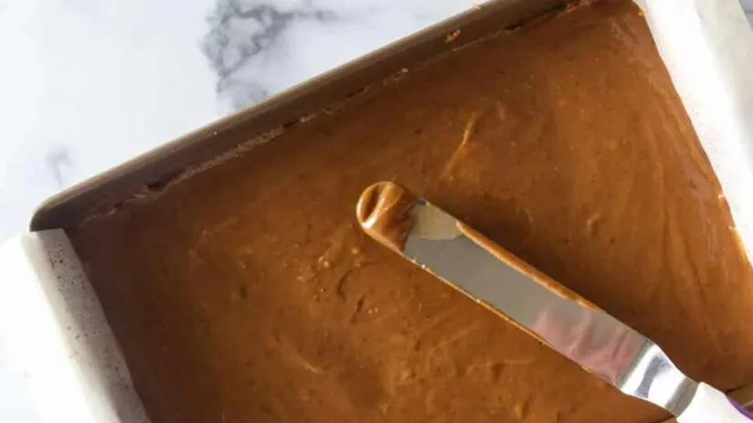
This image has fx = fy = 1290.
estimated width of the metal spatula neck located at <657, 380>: 2.3 centimeters
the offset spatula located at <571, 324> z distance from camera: 62.7 centimeters
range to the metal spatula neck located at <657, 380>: 62.2 centimeters
